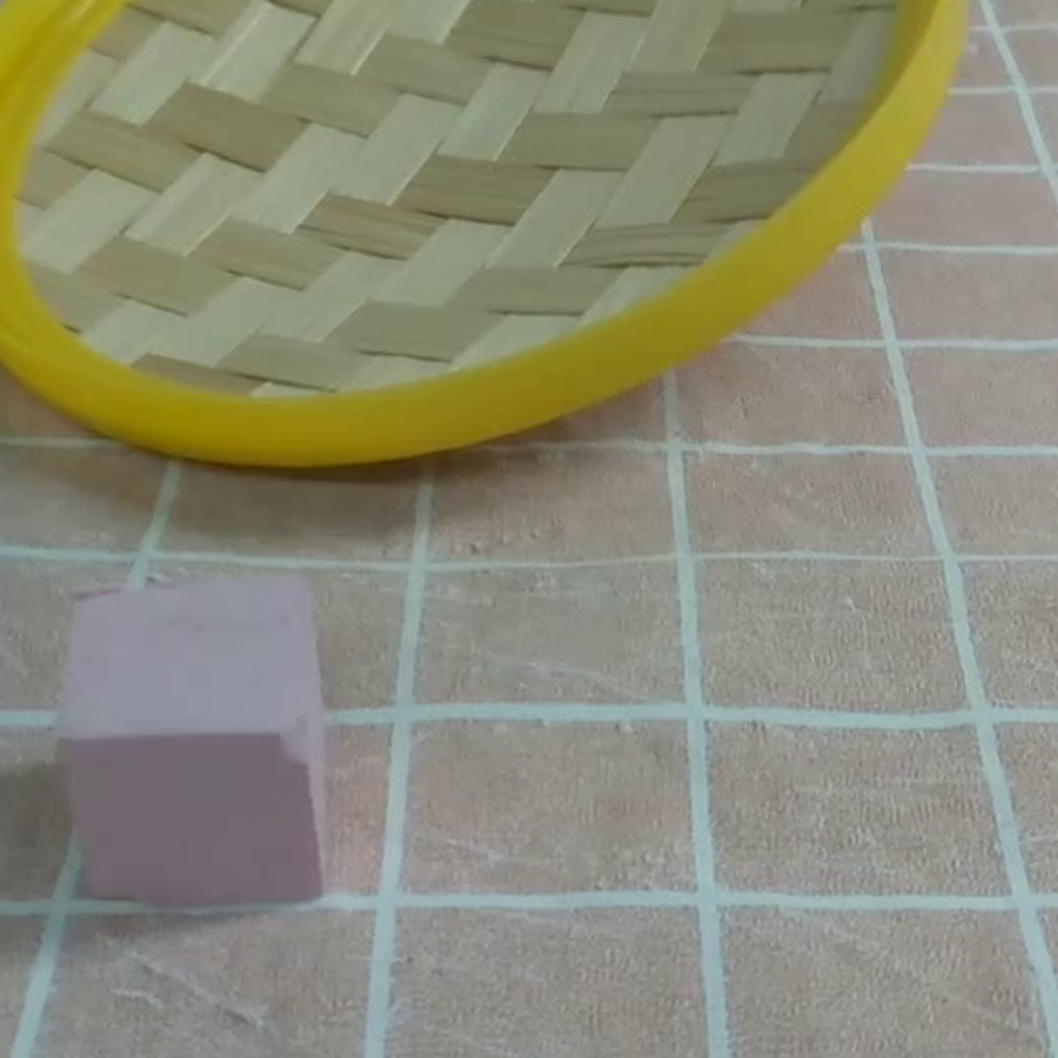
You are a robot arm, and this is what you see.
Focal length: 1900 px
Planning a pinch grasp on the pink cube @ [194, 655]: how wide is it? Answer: Roughly 35 millimetres.
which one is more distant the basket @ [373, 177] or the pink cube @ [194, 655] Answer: The basket.
